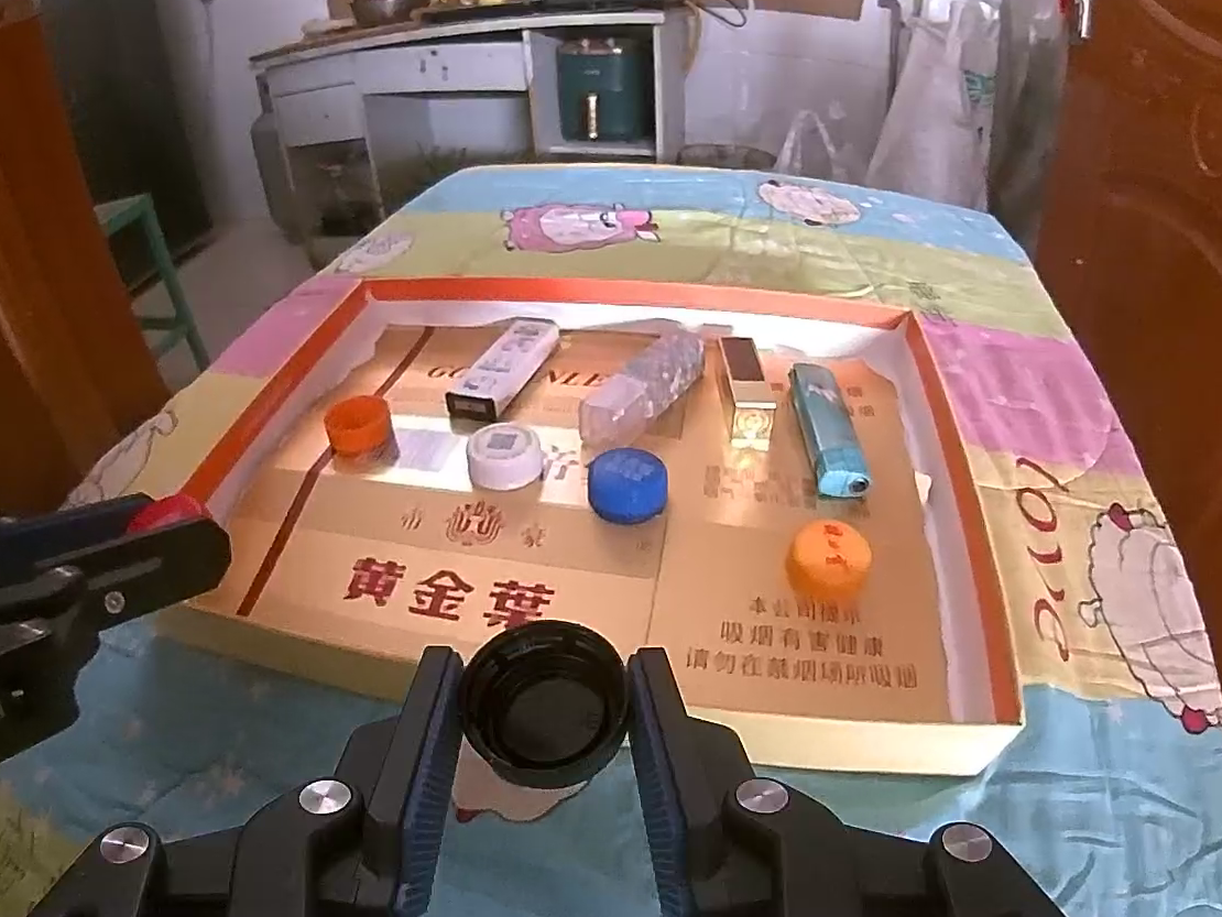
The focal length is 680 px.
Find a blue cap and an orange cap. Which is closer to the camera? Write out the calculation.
Blue cap: pixel (626, 483), depth ≈ 24.2 cm
Orange cap: pixel (357, 428), depth ≈ 28.5 cm
Compare the depths: 24.2 < 28.5
Closer: blue cap
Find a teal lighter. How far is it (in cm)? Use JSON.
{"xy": [828, 428], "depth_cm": 26.1}
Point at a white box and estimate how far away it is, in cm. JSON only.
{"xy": [503, 368], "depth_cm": 31.2}
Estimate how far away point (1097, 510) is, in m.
0.234
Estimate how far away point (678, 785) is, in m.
0.077
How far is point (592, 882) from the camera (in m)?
0.159
